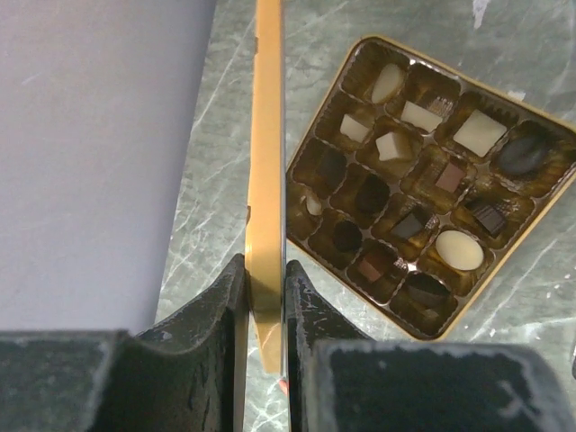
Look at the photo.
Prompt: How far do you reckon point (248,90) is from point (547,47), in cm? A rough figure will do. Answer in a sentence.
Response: A straight line from point (248,90) to point (547,47) would be 27cm long.

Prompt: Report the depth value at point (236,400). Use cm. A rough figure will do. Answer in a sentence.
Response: From the lens, point (236,400) is about 10cm away.

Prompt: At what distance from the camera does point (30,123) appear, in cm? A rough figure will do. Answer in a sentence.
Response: Relative to the camera, point (30,123) sits at a depth of 33cm.

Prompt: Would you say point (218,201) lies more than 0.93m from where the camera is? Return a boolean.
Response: False

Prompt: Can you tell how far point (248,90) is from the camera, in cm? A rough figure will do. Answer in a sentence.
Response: The distance between the lens and point (248,90) is 42cm.

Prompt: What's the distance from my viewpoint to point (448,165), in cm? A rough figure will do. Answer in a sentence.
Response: The distance from the camera to point (448,165) is 29cm.

